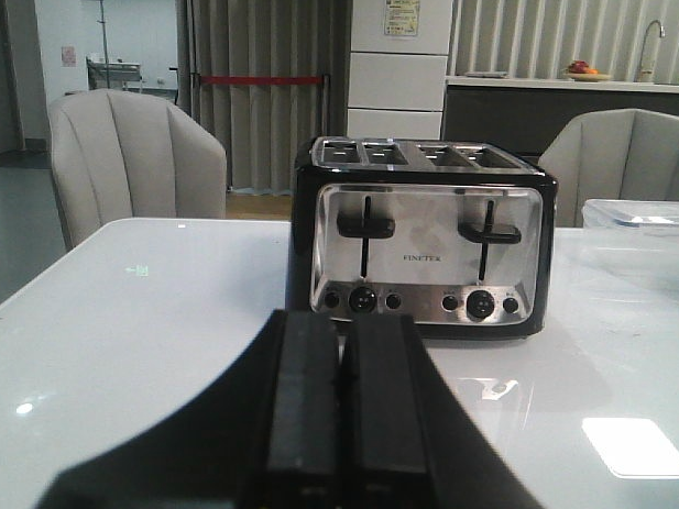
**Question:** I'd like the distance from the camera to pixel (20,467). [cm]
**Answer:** Around 37.3 cm.

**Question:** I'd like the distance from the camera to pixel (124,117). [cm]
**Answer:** Around 150.5 cm.

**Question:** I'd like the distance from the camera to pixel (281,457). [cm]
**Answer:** Around 7.5 cm.

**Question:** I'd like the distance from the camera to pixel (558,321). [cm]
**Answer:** Around 61.2 cm.

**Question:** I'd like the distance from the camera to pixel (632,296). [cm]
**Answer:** Around 68.7 cm.

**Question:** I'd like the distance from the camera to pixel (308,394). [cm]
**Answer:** Around 8.9 cm.

